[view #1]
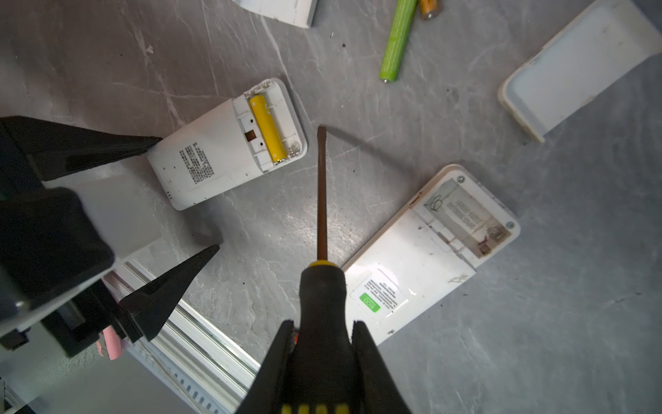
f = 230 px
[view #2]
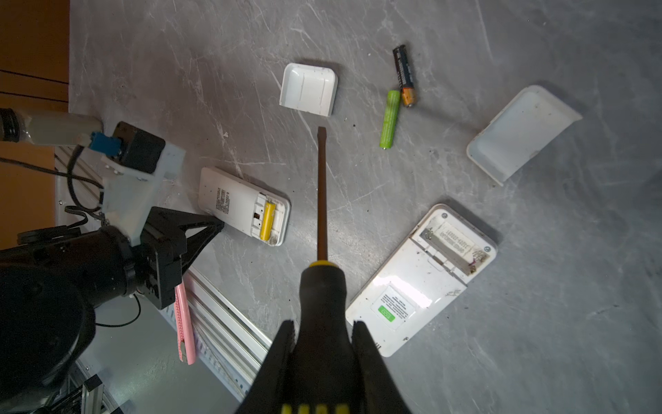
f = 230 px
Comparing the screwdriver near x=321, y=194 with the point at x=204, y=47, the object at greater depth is the point at x=204, y=47.
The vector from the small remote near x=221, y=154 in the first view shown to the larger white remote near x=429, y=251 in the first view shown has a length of 15.7 centimeters.
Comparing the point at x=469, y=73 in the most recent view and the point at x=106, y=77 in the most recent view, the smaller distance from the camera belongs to the point at x=469, y=73 in the most recent view.
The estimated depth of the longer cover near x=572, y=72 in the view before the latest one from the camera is 11.7 centimeters.
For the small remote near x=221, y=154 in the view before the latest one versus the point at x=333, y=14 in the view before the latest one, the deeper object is the small remote near x=221, y=154 in the view before the latest one.
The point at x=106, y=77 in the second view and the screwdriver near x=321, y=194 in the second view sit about 46.9 centimeters from each other.
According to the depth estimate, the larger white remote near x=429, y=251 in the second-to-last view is 14.5 centimeters from the camera.
